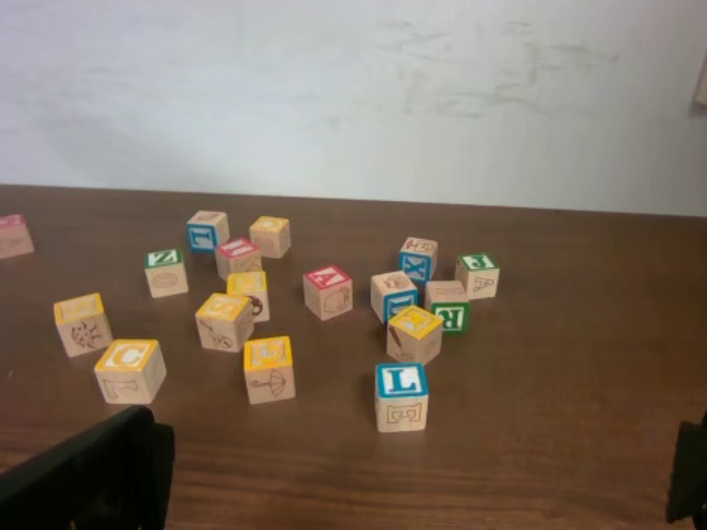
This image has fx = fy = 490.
Q: Relative to the hand, does the yellow block at (267, 355) fall on the left or right?
(1) left
(2) right
A: (1)
Q: Distance of the cube at (400, 377) from the gripper fingertips?
(1) 4 inches
(2) 9 inches
A: (2)
Q: With 20 inches more along my pointing direction, would I still be short of the yellow block at (267, 355)?
(1) Yes
(2) No
A: (2)
